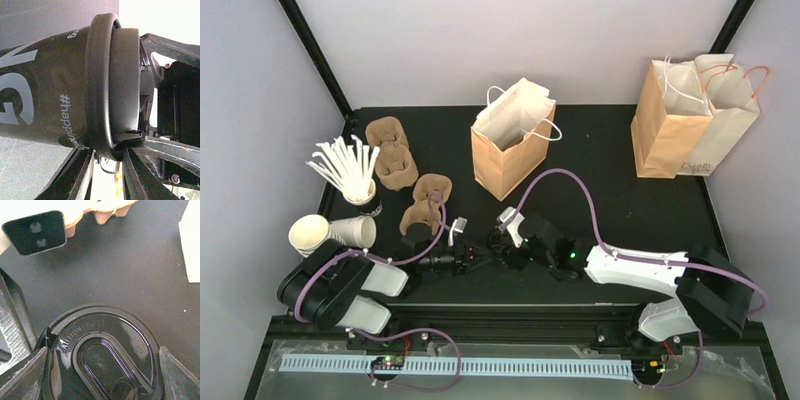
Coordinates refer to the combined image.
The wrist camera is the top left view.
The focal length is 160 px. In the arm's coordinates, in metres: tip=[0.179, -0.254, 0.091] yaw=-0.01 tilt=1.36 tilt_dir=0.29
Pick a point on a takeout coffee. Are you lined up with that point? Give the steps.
Takeout coffee: at (51, 83)
Going straight down, the gripper lands at: (107, 158)
Offset right in the image ≈ -0.015 m
Offset up in the image ≈ 0.044 m
Image right, in the arm's axes = (cos(yaw), sin(yaw)) = (cos(-0.01), sin(-0.01)) = (1.000, -0.010)
Image up, in the arm's axes = (-sin(yaw), cos(yaw)) = (0.010, 1.000)
Move = offset right × image right + offset up × image up = -0.015 × (1.000, -0.010) + 0.044 × (0.010, 1.000) = (-0.015, 0.044) m
New position = tip + move = (0.179, -0.254) + (-0.015, 0.044) = (0.164, -0.210) m
Length of the move = √((-0.015)² + 0.044²) = 0.046 m
Lined up (within 0.02 m)? 0.046 ≥ 0.02, so no
